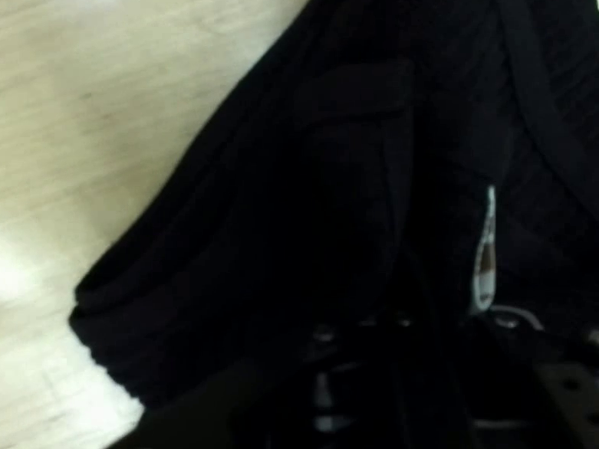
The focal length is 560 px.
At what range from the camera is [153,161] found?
173mm

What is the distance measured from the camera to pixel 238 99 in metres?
0.173

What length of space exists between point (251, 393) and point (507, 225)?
0.113 m

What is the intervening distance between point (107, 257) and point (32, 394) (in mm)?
49

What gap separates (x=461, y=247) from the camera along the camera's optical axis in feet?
0.425

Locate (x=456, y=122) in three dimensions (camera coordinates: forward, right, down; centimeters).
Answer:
(14.4, 4.1, -2.6)

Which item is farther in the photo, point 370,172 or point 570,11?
point 570,11

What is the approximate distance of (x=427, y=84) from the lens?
162 millimetres

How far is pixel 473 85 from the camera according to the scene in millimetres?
166

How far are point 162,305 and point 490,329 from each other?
9.5 cm

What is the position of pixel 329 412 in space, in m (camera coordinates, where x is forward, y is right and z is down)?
(0.111, 0.006, 0.038)

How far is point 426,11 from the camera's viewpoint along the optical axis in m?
0.164

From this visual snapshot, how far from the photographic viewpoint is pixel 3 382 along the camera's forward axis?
0.173 metres

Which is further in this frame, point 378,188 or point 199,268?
point 199,268

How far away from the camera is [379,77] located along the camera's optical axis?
145 mm

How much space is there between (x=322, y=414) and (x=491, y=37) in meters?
0.122

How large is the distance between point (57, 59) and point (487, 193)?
0.127 m

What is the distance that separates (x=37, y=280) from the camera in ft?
0.562

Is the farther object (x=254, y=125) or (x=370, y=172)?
(x=254, y=125)

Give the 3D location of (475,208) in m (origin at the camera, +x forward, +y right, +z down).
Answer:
(0.131, 0.042, -0.004)

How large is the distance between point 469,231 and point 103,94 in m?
0.113
